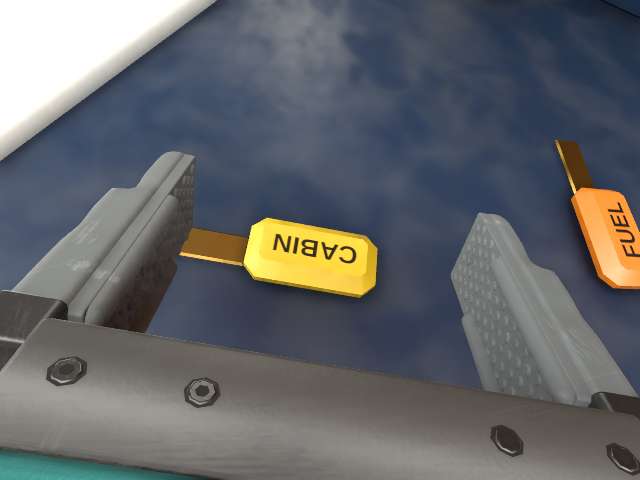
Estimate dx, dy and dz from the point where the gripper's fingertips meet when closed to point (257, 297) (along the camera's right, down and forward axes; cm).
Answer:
(-3.7, 3.7, 7.8)

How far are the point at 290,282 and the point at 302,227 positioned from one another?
0.102 feet

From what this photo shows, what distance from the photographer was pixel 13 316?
0.074 metres

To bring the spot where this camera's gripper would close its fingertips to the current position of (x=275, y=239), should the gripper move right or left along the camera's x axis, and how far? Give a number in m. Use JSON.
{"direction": "left", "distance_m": 0.027}

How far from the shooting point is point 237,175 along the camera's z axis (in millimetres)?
268

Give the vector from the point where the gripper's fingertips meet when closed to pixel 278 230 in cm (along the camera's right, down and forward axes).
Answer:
(-2.6, 0.2, 7.9)

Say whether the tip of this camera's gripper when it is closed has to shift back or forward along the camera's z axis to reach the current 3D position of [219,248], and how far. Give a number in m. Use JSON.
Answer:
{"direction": "forward", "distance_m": 0.085}

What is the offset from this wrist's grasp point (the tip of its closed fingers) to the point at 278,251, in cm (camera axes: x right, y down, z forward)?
(-2.6, 1.3, 7.3)

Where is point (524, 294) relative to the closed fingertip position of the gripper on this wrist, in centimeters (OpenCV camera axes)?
(4.8, 2.1, -4.0)

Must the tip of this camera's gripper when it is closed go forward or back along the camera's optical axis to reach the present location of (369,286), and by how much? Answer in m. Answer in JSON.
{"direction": "forward", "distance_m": 0.078}

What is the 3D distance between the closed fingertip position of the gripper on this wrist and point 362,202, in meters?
0.122

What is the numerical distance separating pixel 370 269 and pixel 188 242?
0.099 meters

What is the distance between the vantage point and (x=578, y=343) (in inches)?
3.90

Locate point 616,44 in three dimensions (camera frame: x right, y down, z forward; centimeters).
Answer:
(27.1, -17.8, 40.3)

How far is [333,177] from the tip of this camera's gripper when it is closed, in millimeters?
129

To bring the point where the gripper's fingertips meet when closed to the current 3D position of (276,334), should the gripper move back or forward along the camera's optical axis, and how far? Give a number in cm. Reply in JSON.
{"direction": "forward", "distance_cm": 7.0}

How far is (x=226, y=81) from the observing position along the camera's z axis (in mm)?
304

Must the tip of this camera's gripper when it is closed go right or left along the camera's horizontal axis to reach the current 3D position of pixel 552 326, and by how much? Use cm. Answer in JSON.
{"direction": "right", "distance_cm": 5.0}

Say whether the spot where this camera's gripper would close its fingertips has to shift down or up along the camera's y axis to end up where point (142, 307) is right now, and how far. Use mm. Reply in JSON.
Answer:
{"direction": "down", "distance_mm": 24}

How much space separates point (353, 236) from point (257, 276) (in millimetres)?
56
